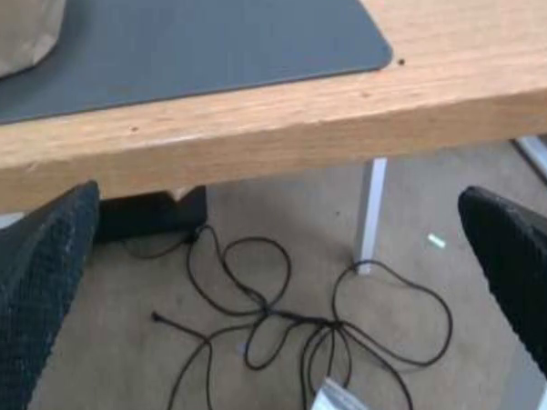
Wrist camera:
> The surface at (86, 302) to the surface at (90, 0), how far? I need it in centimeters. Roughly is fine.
That's roughly 90 cm.
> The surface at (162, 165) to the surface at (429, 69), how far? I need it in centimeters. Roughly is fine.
That's roughly 14 cm.
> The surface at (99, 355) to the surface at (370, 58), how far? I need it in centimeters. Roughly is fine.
That's roughly 93 cm.
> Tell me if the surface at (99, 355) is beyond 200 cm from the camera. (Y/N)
N
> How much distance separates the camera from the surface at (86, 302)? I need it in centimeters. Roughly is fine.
It's roughly 108 cm from the lens.
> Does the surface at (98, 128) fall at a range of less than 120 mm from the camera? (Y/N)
N
